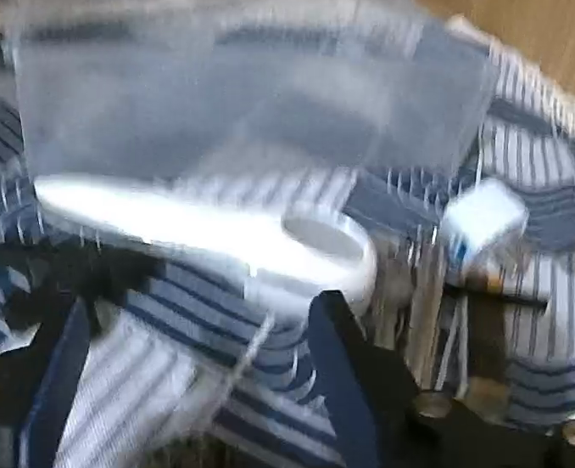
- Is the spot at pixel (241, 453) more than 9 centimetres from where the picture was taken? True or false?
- true
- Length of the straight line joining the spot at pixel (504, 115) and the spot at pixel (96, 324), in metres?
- 0.351 metres
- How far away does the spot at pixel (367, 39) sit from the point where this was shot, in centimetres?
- 38.8 centimetres
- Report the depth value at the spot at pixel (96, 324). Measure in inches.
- 7.2 inches
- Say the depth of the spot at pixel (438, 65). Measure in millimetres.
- 254 millimetres
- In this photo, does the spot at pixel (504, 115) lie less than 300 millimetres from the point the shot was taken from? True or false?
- false
